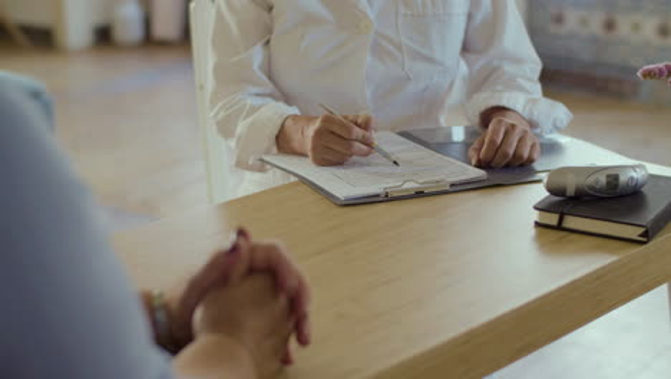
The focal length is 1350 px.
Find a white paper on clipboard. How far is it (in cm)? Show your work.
Pixel: (383, 172)
Edges: (265, 161), (483, 172)
Size in pixels = √((483 - 265)² + (172 - 161)²) = 218 px
Actual size ≈ 27.5 cm
Depth = focal length · actual size / size in pixels = 1350 · 27.5 / 218 = 170.3 cm
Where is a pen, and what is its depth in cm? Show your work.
Pixel: (374, 144)
Edges: (320, 104), (399, 165)
Size in pixels = √((399 - 320)² + (165 - 104)²) = 100 px
Actual size ≈ 13.0 cm
Depth = focal length · actual size / size in pixels = 1350 · 13.0 / 100 = 175.5 cm
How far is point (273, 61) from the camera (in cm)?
197.2
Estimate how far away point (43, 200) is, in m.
1.031
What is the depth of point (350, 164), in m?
1.757
